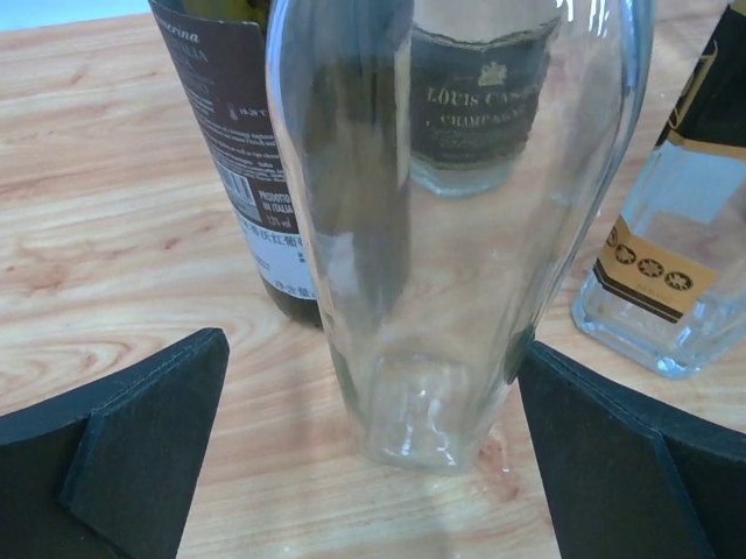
Relative to my fingers, the labelled bottle @ 738,224 is on my right.
The forward distance from the fingertips along the tool axis to the labelled bottle @ 738,224 is 3.4 cm.
